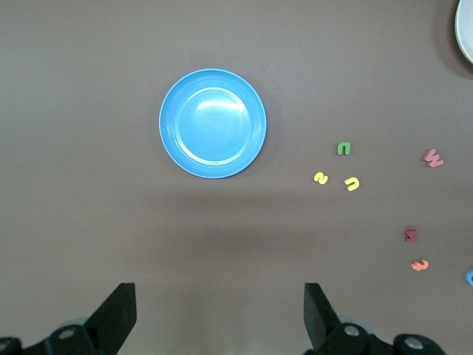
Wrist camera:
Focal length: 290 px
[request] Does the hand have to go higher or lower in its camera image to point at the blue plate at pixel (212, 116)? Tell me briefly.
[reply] Up.
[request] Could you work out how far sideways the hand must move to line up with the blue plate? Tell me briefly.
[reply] 4.0 centimeters to the left, roughly.
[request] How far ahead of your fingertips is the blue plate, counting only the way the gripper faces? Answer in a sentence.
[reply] That'd be 38.9 centimeters.
